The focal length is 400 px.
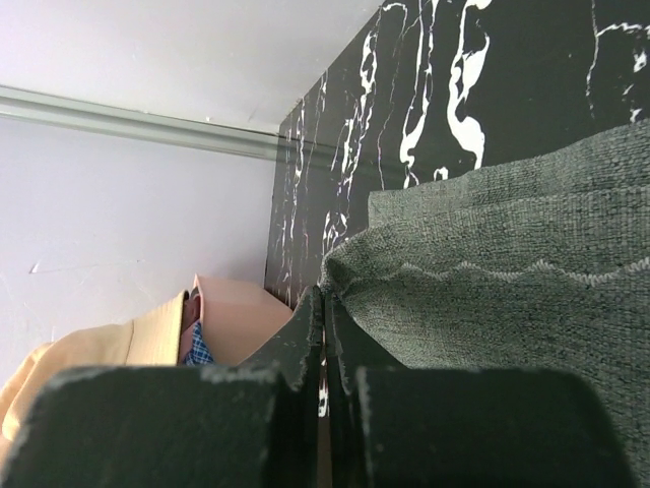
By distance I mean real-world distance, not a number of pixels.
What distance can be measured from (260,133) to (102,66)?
21.4 centimetres

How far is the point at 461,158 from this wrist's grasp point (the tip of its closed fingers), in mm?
80

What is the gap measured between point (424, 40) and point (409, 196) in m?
0.08

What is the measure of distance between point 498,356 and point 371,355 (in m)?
0.07

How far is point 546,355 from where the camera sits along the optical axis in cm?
11.4

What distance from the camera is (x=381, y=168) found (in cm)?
23.1

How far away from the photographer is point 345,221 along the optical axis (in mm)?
273

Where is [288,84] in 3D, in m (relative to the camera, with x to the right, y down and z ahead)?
(-0.039, -0.161, 0.390)

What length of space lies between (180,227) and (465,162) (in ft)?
1.50

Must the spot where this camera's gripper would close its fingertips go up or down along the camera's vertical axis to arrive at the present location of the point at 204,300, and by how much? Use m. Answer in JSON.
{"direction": "down", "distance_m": 0.024}

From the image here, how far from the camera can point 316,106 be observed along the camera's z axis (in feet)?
1.21

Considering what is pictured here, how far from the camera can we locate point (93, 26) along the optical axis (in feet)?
0.99

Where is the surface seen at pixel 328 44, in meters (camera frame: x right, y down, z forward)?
(0.000, -0.158, 0.306)

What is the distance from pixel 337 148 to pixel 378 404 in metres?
0.28

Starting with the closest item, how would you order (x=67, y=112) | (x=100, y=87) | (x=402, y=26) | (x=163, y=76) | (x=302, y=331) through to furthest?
(x=302, y=331) < (x=402, y=26) < (x=163, y=76) < (x=100, y=87) < (x=67, y=112)

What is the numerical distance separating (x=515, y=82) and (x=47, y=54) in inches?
15.71

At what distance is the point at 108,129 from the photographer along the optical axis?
0.49 metres

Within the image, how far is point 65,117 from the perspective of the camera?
470 mm

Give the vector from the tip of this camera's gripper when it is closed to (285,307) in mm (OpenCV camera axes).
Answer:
(-38, 35, 218)

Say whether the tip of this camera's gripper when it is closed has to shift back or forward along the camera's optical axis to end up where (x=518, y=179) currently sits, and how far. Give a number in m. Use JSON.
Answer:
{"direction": "back", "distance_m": 0.021}

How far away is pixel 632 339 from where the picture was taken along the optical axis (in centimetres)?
9.3

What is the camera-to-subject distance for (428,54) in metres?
0.19

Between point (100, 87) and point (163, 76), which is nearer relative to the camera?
point (163, 76)

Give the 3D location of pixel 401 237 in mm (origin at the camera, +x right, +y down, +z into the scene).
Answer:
(30, -5, 166)

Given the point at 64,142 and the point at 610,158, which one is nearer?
the point at 610,158

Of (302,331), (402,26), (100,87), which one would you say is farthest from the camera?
(100,87)

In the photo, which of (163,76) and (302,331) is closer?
(302,331)
